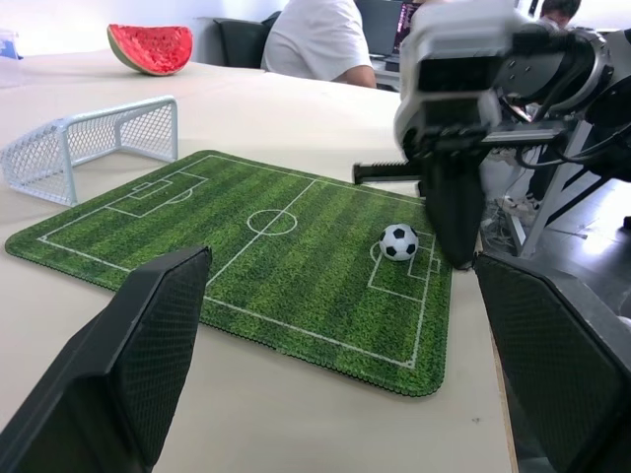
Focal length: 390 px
- the ball located at column 399, row 238 aperture needed: 24 millimeters.
- the netted goal/the ball located at column 399, row 238 closer to camera: The ball.
